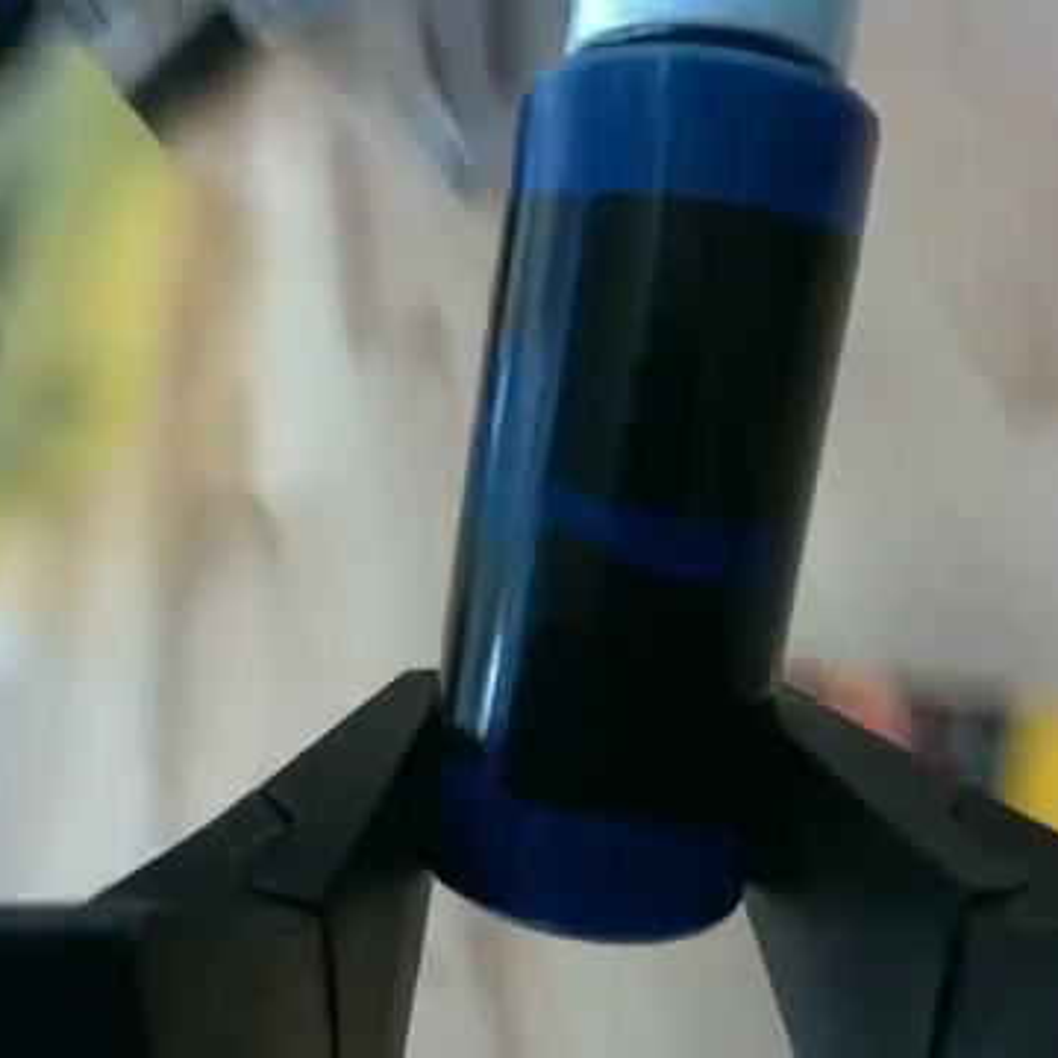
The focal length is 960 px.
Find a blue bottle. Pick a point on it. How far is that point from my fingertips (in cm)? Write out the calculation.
Where the fingertips would meet: pixel (584, 704), depth ~ 11.0 cm
Blue bottle: pixel (695, 157), depth ~ 7.6 cm
Ahead = object depth - fingertip depth = 7.6 - 11.0 = -3.4 cm
Right of the fingertips ~ 0.6 cm
Down from the fingertips ~ -5.0 cm
Total distance = sqrt(ahead**2 + right**2 + down**2) = sqrt((-3.4)**2 + 0.6**2 + (-5.0)**2) = 6.1 cm
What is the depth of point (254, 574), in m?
0.325
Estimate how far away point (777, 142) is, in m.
0.076
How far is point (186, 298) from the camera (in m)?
0.446
